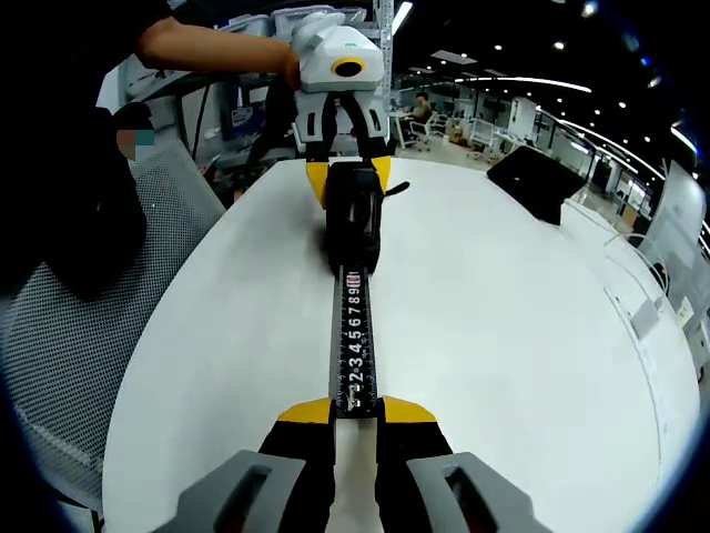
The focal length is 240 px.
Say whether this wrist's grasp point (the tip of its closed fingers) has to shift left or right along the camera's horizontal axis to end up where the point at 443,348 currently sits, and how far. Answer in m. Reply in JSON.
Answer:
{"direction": "right", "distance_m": 0.059}

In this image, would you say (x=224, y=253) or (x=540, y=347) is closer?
(x=540, y=347)

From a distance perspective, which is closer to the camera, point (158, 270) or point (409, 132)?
point (158, 270)

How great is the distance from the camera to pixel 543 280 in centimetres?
21.7

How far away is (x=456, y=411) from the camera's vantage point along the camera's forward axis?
0.12m

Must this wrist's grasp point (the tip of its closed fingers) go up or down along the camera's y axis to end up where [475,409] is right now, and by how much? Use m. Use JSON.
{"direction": "down", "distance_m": 0.022}

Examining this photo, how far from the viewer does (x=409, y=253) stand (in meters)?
0.24

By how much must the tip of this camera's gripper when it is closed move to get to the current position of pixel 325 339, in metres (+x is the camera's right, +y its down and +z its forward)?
(-0.027, -0.021, 0.039)

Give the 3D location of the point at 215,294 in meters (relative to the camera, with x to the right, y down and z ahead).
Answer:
(-0.132, 0.011, 0.191)

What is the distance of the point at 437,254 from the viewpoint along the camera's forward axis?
9.38 inches

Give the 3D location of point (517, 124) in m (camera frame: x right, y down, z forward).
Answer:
(3.404, -3.355, 3.266)

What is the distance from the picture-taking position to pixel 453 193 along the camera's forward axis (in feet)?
1.21

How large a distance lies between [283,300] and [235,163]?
110.8 cm

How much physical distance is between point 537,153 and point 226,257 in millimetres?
626

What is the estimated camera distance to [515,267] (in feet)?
0.76

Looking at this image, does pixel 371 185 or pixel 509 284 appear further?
pixel 509 284

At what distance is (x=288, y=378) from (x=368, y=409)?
57 millimetres

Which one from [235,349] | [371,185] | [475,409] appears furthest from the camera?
[371,185]

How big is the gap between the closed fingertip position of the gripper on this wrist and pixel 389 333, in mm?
53

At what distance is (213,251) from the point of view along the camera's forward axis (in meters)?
0.24

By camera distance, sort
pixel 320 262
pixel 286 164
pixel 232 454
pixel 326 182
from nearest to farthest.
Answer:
pixel 232 454 < pixel 326 182 < pixel 320 262 < pixel 286 164

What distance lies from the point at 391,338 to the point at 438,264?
0.332 feet

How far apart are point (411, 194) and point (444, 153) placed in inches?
151.59

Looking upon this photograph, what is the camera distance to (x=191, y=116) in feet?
4.51

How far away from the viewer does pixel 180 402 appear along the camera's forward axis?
115 millimetres

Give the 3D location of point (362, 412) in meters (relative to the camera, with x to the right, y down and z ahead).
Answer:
(0.003, 0.071, 0.115)

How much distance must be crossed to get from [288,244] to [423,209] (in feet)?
0.63
